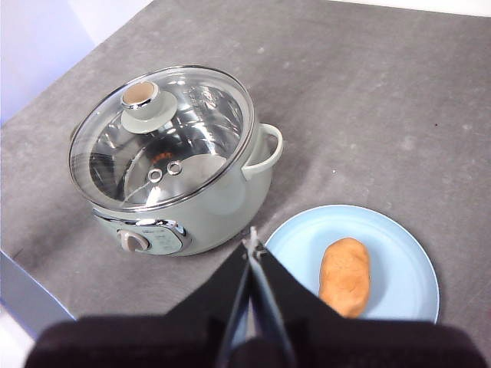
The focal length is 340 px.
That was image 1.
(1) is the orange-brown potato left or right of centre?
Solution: right
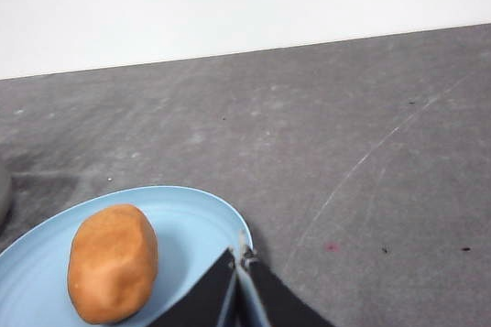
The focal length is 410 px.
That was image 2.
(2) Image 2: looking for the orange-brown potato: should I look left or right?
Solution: left
